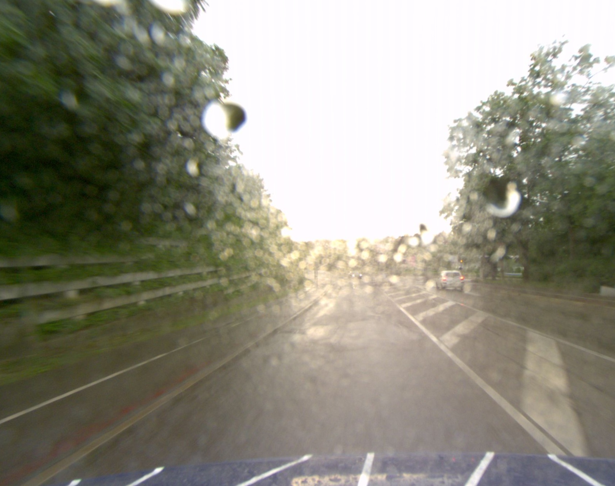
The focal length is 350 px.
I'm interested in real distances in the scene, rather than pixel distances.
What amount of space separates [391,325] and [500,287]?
18.8 metres

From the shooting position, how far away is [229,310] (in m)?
16.1

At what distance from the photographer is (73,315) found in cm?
905

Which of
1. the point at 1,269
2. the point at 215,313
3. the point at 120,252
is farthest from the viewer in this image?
the point at 215,313

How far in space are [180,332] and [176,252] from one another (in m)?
4.71

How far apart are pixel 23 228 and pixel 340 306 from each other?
11894 mm

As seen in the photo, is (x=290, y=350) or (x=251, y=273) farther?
(x=251, y=273)

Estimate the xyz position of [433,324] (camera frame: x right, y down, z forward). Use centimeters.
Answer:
(396, 252, 1024)

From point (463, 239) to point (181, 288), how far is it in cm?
3074

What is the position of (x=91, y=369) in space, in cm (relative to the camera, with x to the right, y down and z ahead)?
(-374, 230, 695)

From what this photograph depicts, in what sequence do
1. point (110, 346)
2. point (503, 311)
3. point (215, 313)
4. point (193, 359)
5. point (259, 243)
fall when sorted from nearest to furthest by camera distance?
point (193, 359)
point (110, 346)
point (503, 311)
point (215, 313)
point (259, 243)

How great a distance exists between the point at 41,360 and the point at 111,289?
3.43 meters

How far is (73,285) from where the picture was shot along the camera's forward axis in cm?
924

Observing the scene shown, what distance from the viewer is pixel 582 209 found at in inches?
573

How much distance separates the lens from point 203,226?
58.6 ft

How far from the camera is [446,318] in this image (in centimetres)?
1129

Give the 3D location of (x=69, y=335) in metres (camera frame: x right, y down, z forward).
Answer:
(-5.07, 2.08, 8.70)

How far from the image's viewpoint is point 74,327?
9.02 metres

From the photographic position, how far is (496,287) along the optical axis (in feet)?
82.1

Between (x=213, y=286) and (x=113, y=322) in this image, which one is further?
(x=213, y=286)

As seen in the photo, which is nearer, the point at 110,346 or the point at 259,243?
the point at 110,346

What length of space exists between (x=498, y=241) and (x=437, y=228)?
74.0ft

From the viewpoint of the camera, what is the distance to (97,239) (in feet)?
37.7
